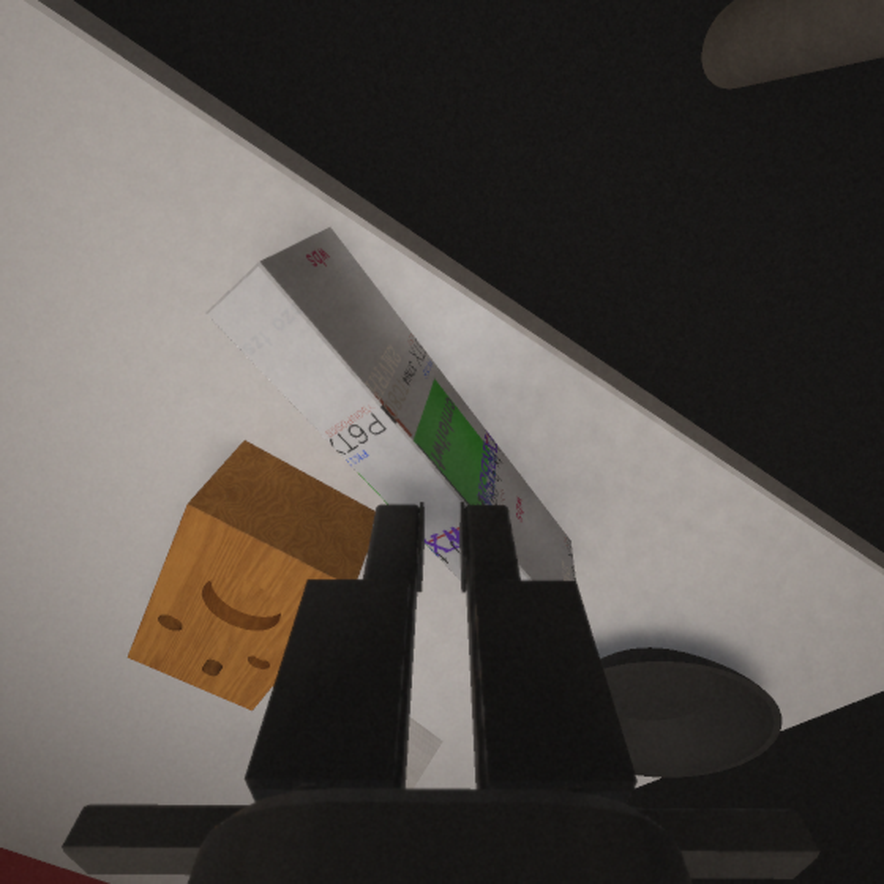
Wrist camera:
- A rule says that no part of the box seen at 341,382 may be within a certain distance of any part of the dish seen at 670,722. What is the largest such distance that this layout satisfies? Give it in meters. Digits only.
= 0.071
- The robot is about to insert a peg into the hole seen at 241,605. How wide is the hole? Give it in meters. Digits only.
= 0.040
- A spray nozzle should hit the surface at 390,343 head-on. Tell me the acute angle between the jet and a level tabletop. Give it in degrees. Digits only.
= 0
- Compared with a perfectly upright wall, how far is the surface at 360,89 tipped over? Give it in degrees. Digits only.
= 90
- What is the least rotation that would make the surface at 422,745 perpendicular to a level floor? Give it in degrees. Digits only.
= 0
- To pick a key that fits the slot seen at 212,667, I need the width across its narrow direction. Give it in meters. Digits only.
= 0.010
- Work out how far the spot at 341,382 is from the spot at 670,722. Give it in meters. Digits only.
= 0.326
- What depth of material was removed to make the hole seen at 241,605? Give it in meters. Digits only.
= 0.008
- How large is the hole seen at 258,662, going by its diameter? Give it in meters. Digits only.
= 0.013
